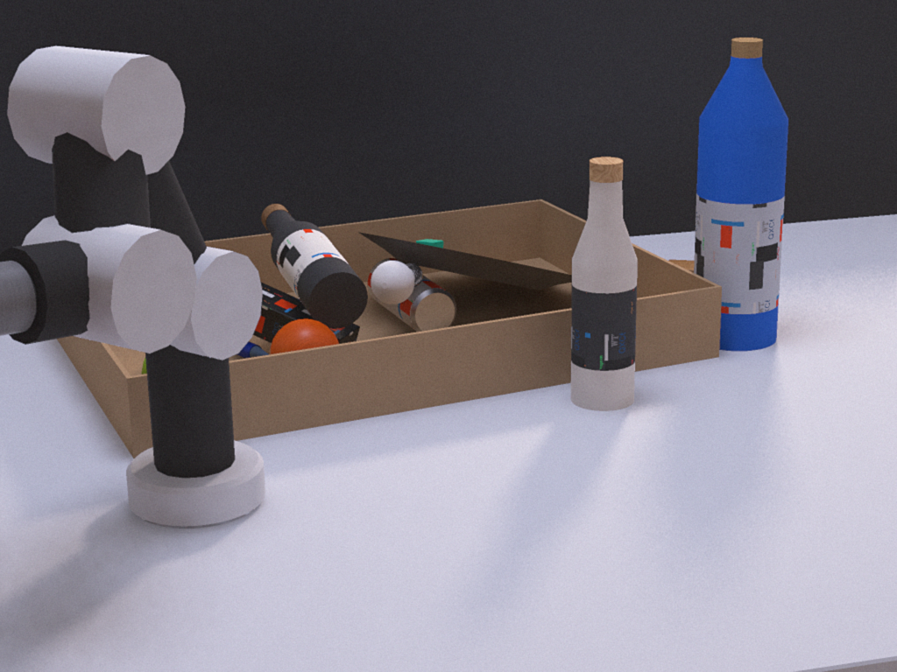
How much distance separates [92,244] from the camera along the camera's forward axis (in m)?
1.081

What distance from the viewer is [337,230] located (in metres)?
1.855

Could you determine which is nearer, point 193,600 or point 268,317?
point 193,600

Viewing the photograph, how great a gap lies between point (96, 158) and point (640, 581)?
0.493 meters

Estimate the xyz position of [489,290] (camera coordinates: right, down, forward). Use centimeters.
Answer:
(4.7, -5.3, 185.2)

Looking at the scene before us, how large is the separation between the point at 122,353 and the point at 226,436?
1.350ft

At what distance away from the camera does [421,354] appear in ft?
4.902

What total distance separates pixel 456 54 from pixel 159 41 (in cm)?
38.9

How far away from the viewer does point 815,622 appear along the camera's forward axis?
44.00 inches

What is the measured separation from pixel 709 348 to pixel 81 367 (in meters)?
0.627

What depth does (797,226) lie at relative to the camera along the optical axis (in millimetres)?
2106

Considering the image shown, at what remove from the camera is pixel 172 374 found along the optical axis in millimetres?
1254

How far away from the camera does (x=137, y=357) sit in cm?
165.1

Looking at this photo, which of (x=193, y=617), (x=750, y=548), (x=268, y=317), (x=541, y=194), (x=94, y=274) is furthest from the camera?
(x=541, y=194)

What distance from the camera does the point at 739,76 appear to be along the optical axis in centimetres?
158.4

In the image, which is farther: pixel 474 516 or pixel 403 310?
pixel 403 310

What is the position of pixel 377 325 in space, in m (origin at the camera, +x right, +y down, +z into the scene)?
(-0.077, -0.011, 1.735)
